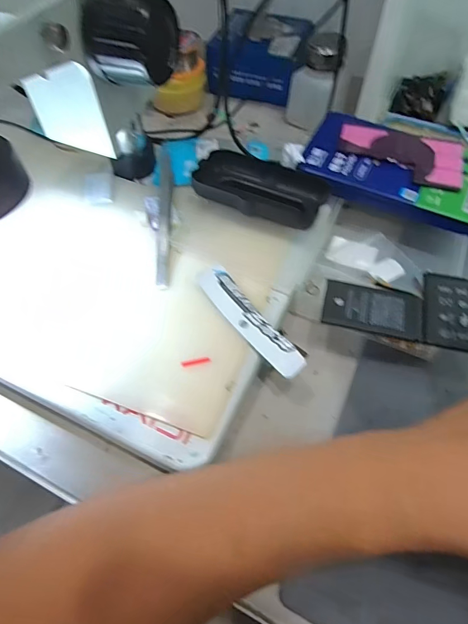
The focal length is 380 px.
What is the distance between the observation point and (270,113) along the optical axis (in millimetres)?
460

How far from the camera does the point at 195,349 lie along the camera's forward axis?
0.26m

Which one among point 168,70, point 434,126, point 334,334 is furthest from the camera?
point 434,126

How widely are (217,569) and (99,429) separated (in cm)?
11.4

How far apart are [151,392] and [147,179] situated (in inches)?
8.31

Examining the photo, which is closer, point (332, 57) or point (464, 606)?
point (464, 606)

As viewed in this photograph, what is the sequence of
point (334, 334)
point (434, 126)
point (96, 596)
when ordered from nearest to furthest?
1. point (96, 596)
2. point (334, 334)
3. point (434, 126)

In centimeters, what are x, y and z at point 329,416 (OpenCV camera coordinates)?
(6.5, 7.1, 25.6)

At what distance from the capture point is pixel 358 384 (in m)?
0.27

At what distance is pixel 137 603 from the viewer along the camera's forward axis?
0.16m

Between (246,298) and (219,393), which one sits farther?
(246,298)

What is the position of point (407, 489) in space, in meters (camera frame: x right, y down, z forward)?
(0.067, 0.068, 0.146)

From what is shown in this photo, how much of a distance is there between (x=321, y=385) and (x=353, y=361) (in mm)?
32

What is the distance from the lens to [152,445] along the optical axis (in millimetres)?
225

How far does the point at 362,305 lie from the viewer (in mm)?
264

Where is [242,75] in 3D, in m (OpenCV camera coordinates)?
(0.010, -0.284, 0.455)

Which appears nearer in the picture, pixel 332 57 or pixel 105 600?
pixel 105 600

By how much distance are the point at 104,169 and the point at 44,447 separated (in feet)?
0.82

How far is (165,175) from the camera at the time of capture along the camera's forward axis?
1.046 ft

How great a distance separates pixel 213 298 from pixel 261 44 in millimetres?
344

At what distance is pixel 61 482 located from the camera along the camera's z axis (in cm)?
23.6

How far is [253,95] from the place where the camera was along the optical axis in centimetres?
46.9

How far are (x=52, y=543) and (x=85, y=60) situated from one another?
265 millimetres
